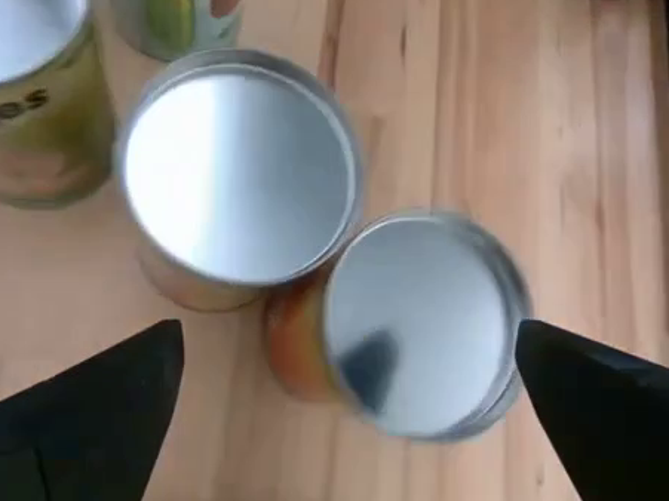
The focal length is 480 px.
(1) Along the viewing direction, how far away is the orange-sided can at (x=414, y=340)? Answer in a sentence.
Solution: Relative to the camera, the orange-sided can at (x=414, y=340) sits at a depth of 0.142 meters.
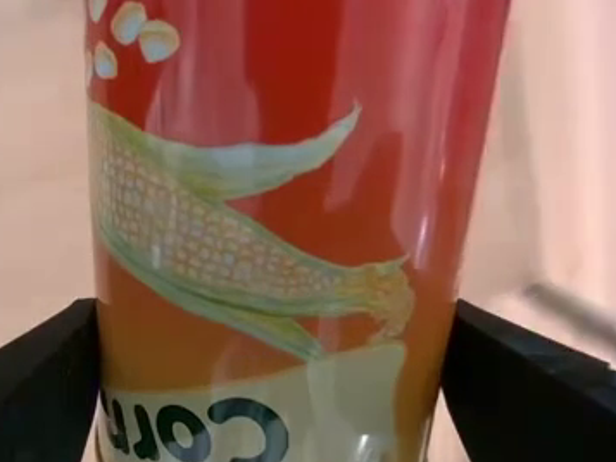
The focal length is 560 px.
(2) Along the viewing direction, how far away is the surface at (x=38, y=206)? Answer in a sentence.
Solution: Relative to the camera, the surface at (x=38, y=206) sits at a depth of 0.245 meters.
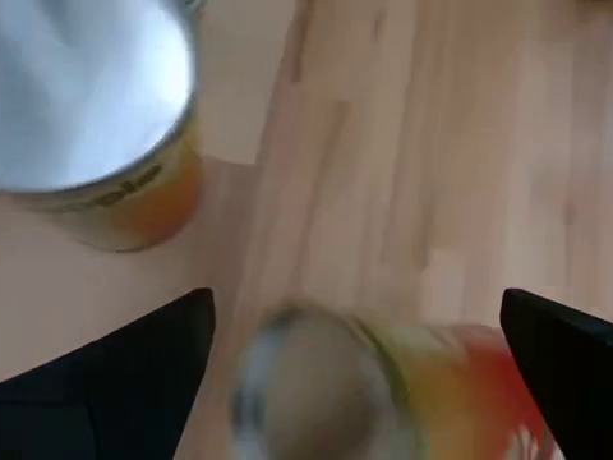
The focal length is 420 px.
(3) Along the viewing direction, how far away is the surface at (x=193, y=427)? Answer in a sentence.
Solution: Relative to the camera, the surface at (x=193, y=427) sits at a depth of 0.177 meters.
